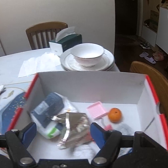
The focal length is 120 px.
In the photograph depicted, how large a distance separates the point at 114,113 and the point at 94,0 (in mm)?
1166

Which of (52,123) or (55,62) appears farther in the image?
(55,62)

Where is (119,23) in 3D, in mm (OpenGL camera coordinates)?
(880, 1420, -2644)

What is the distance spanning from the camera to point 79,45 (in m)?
0.456

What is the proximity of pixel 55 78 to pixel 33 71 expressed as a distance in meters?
0.232

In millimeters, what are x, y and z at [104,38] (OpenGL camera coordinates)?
(236, 505, -1319)

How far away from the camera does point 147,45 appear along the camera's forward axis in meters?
2.359

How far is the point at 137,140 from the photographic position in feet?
0.245

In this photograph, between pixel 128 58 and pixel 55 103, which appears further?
pixel 128 58

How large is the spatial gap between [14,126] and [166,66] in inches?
94.03

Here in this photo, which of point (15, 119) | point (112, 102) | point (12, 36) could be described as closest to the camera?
point (15, 119)

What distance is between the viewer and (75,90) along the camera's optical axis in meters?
0.333

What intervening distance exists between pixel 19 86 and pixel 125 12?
2930 mm

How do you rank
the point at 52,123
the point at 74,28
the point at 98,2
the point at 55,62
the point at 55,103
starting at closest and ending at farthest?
the point at 52,123 < the point at 55,103 < the point at 55,62 < the point at 74,28 < the point at 98,2

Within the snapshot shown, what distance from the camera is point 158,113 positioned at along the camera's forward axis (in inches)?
8.22

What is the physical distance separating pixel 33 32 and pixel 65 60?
3.130 ft

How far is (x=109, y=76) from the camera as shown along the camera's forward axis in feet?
0.979

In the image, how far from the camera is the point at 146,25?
94.29 inches

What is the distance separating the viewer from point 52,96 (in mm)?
300

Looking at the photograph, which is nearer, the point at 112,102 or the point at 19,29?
the point at 112,102

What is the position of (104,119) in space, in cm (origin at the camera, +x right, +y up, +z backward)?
(5.5, -9.1, -31.7)

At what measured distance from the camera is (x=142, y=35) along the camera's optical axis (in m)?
2.662

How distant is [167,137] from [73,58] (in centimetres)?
42.5
